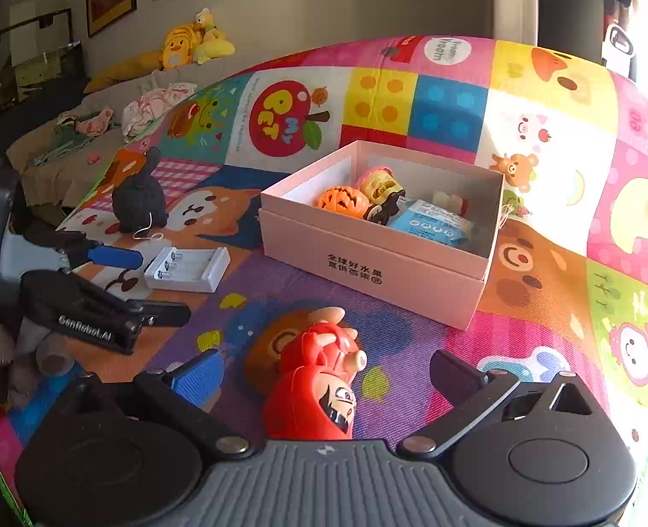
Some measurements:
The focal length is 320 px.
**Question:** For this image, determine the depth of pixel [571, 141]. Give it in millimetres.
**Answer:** 303 millimetres.

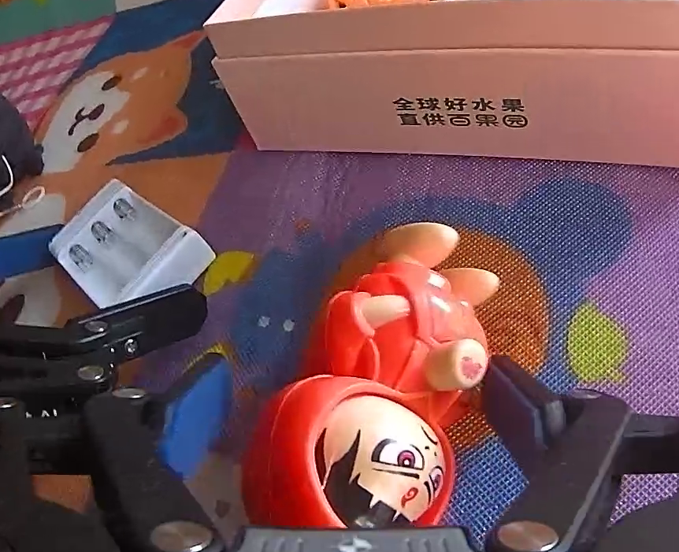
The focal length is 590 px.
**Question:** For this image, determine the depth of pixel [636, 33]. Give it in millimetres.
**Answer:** 149 millimetres.

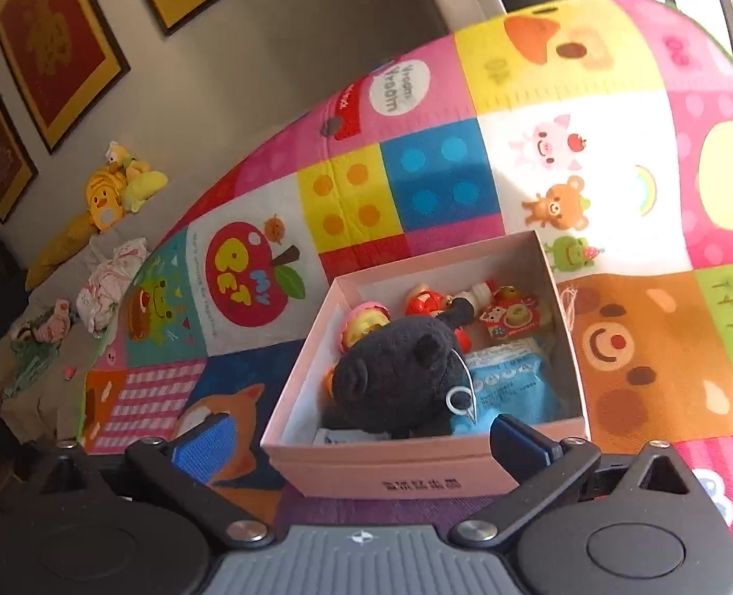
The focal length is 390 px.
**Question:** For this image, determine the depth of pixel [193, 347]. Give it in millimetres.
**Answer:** 505 millimetres.

